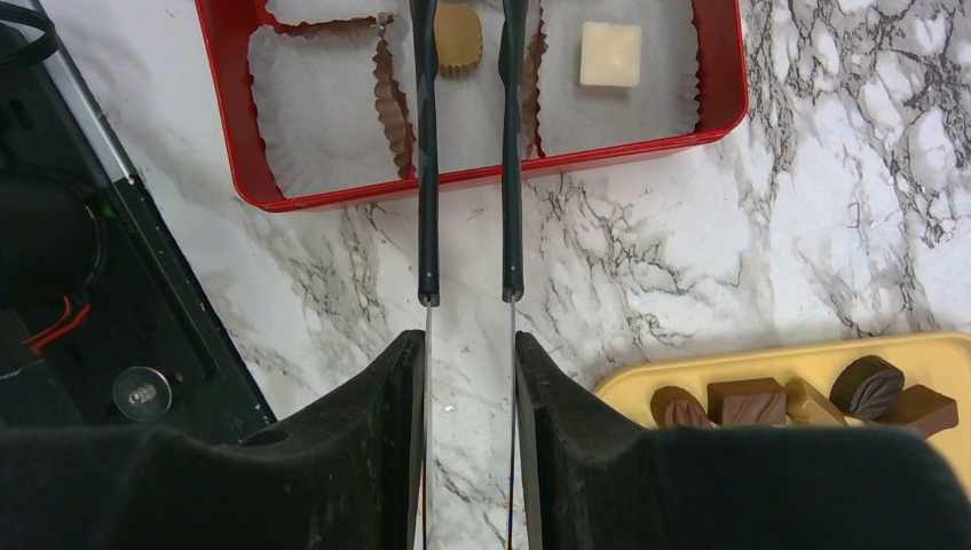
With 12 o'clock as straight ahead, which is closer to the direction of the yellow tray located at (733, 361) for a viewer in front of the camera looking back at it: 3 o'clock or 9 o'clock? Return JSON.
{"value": "9 o'clock"}
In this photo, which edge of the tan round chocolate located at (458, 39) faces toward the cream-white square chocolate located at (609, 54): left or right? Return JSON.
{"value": "right"}
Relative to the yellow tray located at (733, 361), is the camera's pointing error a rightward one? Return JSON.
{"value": "no"}
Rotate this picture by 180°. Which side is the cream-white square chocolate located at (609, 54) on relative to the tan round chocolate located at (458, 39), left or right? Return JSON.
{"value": "left"}
